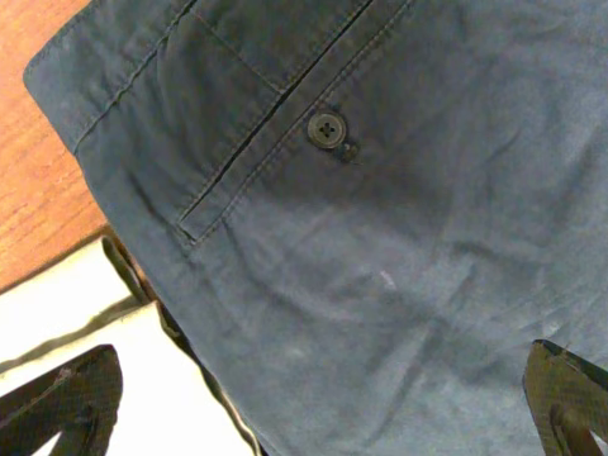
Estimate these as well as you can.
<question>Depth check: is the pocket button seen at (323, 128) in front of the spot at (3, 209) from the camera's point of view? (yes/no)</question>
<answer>Yes</answer>
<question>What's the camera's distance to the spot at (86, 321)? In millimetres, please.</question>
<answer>Around 195 millimetres.</answer>
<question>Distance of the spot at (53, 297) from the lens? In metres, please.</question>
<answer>The spot at (53, 297) sits about 0.197 metres away.</answer>
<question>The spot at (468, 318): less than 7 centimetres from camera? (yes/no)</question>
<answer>No</answer>
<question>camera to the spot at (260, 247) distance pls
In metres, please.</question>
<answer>Depth: 0.172 metres.</answer>
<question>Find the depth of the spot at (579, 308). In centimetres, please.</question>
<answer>It's about 15.2 centimetres away.</answer>
